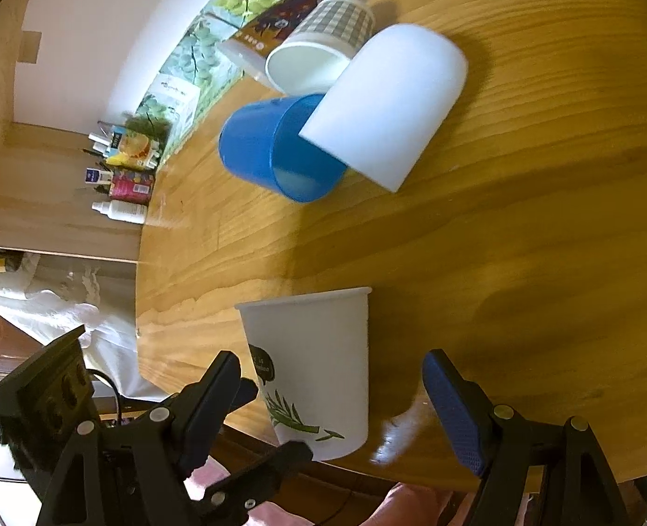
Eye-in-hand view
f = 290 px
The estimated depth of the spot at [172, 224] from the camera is 41.0 centimeters.
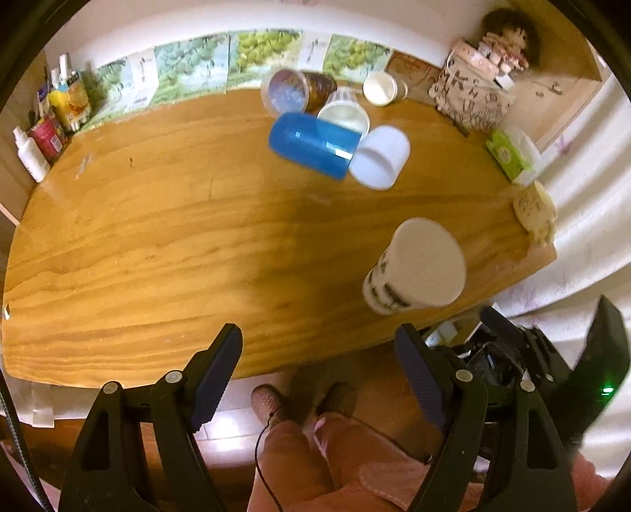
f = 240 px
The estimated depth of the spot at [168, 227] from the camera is 22.6 centimeters.
